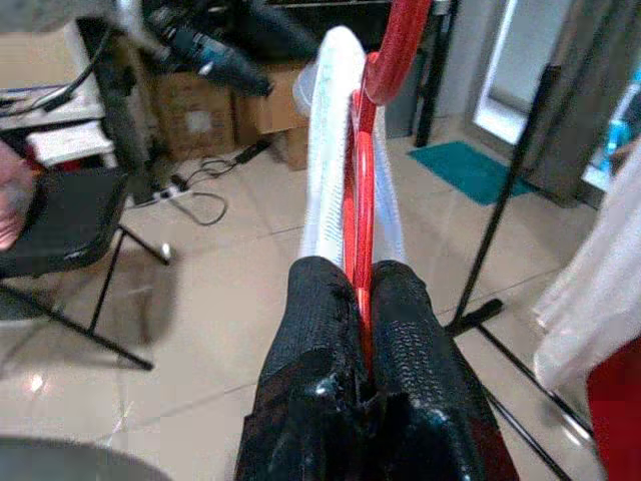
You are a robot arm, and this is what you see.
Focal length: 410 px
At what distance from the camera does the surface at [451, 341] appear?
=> Around 6.9 cm.
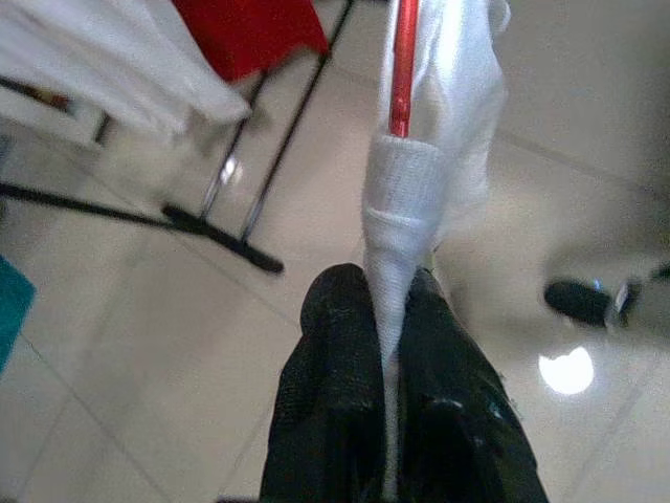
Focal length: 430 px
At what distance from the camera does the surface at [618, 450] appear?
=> Around 69.1 cm.
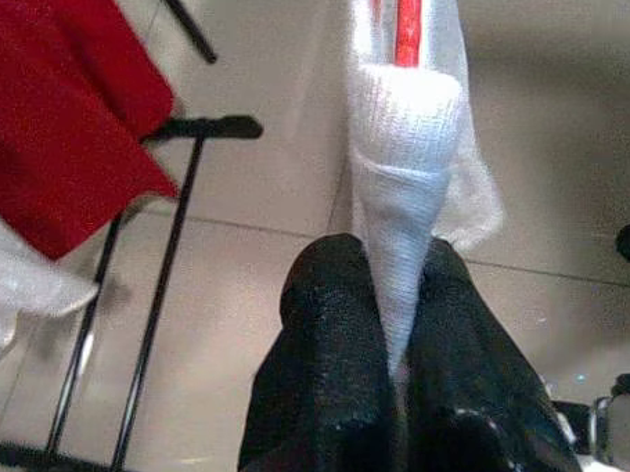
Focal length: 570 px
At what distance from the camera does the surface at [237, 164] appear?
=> Around 107.8 cm.
